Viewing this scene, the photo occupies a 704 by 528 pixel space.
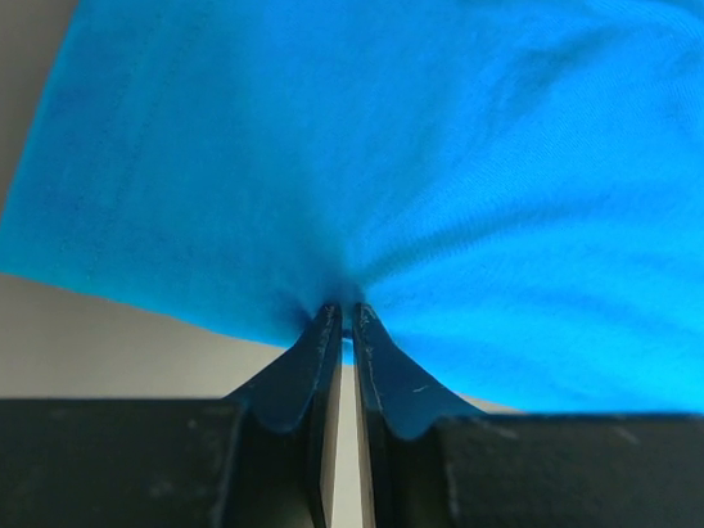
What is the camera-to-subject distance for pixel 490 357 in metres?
0.17

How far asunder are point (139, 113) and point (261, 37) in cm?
3.3

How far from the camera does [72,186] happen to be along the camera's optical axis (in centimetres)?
11.6

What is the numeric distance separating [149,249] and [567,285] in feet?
0.43

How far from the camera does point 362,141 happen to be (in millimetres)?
128

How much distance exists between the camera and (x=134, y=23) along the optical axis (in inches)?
4.03

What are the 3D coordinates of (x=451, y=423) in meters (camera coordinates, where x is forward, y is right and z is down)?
(0.036, 0.007, 0.011)

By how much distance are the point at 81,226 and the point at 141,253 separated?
0.050 ft

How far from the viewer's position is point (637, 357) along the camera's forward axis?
19.0 cm

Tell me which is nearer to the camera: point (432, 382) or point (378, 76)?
point (432, 382)

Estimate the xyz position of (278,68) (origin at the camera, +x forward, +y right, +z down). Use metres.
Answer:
(0.113, -0.017, -0.045)

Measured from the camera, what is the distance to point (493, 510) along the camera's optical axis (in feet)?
0.10

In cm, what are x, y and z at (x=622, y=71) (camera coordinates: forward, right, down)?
(13.8, 7.5, -5.4)

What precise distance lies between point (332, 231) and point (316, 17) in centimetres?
5.4

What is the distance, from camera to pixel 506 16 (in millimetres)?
123

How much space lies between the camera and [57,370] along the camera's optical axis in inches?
5.53

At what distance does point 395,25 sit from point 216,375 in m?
0.11

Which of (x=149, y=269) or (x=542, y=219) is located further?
(x=542, y=219)

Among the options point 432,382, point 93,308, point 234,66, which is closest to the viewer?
point 432,382

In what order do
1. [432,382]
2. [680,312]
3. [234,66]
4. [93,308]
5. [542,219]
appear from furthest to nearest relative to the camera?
[680,312] > [542,219] > [93,308] > [234,66] > [432,382]

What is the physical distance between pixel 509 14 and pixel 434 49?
2.0 cm

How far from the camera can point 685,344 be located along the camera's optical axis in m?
0.19

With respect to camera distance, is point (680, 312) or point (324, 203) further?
point (680, 312)
